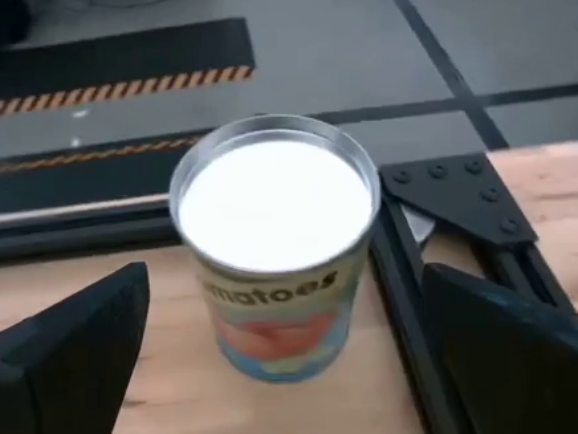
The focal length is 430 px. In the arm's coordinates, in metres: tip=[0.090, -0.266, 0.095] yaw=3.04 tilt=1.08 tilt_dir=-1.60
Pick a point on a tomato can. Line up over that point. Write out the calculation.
Tomato can: at (276, 262)
Spot straight below the gripper: (308, 404)
Offset right in the image: about -0.005 m
Offset up in the image: about 0.011 m
Image right, in the arm's axes = (cos(yaw), sin(yaw)) = (cos(3.04), sin(3.04)) = (-0.995, 0.101)
Image up, in the arm's axes = (-sin(yaw), cos(yaw)) = (-0.101, -0.995)
Move = offset right * image right + offset up * image up = -0.005 * (-0.995, 0.101) + 0.011 * (-0.101, -0.995) = (0.004, -0.011) m
Target = tip + move = (0.090, -0.266) + (0.004, -0.011) = (0.094, -0.277) m
Length of the move = sqrt(0.004^2 + (-0.011)^2) = 0.012 m
Lined up to begin with (within 0.02 m)? 0.012 < 0.02, so yes
